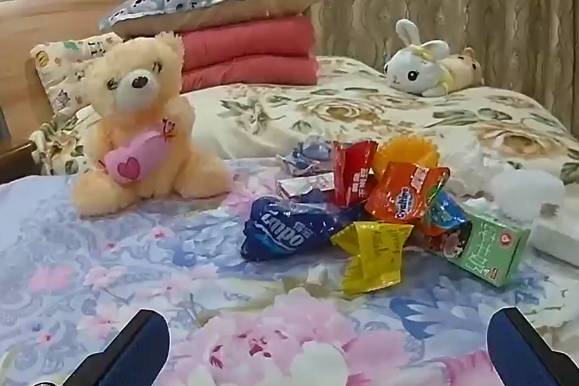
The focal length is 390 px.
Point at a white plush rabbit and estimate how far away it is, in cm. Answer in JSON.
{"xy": [415, 70], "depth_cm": 92.9}
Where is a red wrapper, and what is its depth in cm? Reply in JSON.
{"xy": [351, 159], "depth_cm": 37.3}
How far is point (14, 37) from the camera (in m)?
0.84
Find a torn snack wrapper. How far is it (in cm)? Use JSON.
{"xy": [373, 244], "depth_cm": 29.2}
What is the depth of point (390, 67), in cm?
97.2
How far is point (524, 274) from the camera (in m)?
0.31
